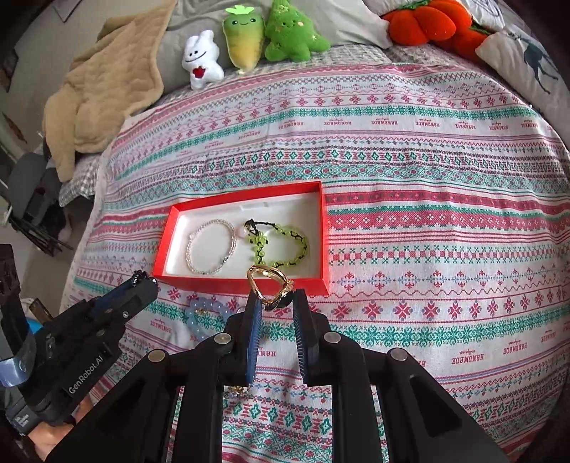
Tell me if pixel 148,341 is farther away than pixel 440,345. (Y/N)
Y
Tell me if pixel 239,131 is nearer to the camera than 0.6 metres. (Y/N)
Y
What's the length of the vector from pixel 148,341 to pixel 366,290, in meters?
0.253
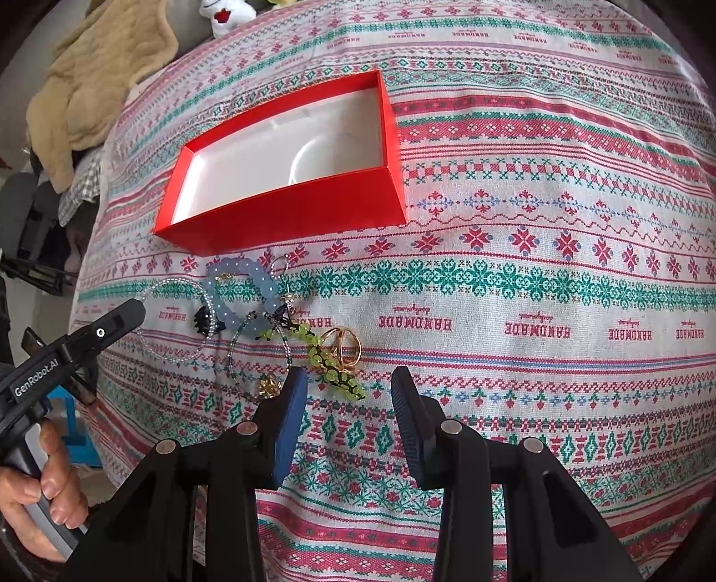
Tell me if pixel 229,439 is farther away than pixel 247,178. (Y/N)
N
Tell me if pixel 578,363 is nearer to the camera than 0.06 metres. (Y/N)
N
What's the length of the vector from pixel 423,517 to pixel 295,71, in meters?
0.367
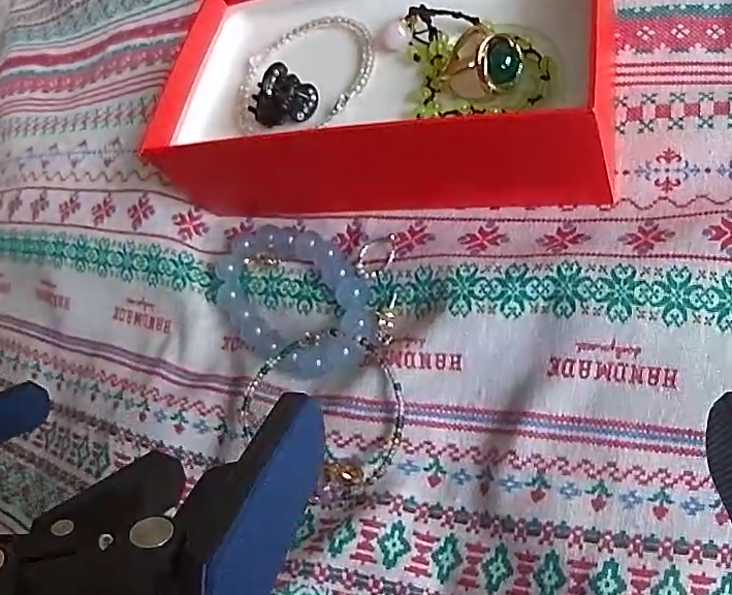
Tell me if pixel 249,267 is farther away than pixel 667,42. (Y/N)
Y
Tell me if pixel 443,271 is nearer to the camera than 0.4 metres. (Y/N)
Y
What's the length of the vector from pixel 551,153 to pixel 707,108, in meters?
0.066
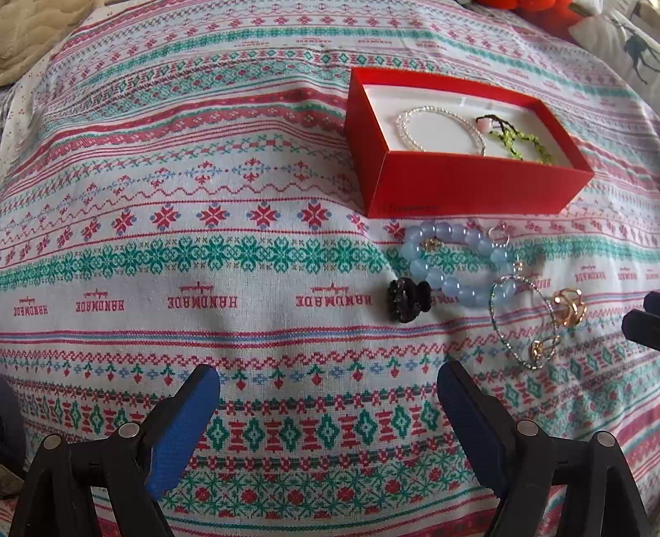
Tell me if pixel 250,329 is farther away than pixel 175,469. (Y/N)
Y
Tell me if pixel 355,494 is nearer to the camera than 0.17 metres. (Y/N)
Y
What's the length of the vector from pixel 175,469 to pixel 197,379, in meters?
0.033
